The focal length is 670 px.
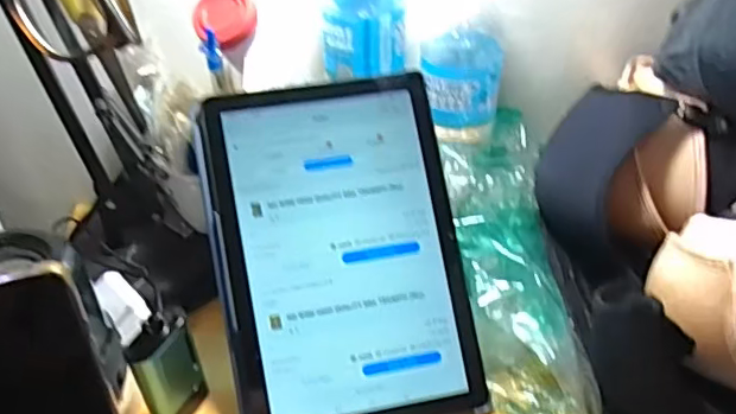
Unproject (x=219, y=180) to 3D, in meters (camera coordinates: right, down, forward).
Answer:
(-0.099, -0.016, 0.442)

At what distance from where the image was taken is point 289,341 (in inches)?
16.88

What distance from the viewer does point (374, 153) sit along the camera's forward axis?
1.524 ft

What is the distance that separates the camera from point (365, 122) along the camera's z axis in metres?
0.468

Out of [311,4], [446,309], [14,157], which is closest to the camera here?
[446,309]

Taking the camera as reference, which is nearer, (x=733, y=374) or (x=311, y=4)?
(x=733, y=374)

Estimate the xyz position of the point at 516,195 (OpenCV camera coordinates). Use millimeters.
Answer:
(113, -8, 520)

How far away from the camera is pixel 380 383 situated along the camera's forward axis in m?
0.433

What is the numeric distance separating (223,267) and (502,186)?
219 mm

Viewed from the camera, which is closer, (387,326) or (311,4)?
(387,326)

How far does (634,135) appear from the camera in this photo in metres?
0.466

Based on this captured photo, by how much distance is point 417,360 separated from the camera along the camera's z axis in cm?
44.0

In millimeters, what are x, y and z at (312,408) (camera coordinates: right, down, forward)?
(-36, 131, 422)

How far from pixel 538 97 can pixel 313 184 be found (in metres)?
0.234

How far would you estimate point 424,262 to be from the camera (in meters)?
0.455

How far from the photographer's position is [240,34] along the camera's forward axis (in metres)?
0.451

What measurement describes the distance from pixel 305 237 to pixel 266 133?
2.95 inches

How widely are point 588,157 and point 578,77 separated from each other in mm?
127

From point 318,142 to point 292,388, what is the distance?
16.4 cm

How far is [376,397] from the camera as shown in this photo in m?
0.431

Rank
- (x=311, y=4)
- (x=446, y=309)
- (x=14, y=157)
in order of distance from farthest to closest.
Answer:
(x=14, y=157), (x=311, y=4), (x=446, y=309)

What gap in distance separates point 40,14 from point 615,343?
39.0 cm

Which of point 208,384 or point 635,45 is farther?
point 635,45
